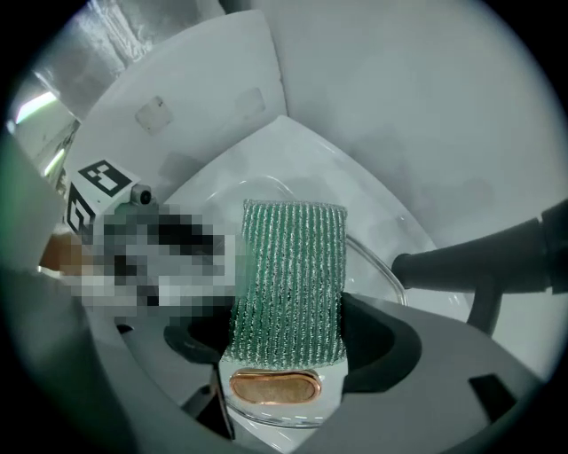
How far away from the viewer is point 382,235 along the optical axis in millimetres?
152

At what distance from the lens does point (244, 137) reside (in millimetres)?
276

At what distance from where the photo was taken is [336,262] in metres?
0.084

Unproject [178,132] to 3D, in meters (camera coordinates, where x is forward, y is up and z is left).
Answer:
(0.186, 0.186, 0.207)

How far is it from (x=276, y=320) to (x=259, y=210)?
0.242ft

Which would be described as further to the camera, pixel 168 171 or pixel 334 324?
pixel 168 171

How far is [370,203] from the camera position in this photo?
0.163 metres

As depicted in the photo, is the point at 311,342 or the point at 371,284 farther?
the point at 371,284

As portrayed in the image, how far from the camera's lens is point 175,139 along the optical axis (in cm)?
19.2

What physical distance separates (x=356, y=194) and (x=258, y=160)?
173mm

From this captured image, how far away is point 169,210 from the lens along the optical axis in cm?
24.1

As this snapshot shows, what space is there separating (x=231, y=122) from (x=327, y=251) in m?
0.318

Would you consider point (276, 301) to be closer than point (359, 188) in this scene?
Yes

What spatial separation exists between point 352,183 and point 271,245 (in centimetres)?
15.6

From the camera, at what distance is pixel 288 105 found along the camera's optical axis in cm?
25.2

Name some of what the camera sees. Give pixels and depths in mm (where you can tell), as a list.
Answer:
- white rectangular sink [297,146]: 212 mm
- black faucet [497,258]

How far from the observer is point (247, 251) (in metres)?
0.085

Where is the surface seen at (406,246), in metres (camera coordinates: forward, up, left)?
(0.140, -0.024, -0.158)
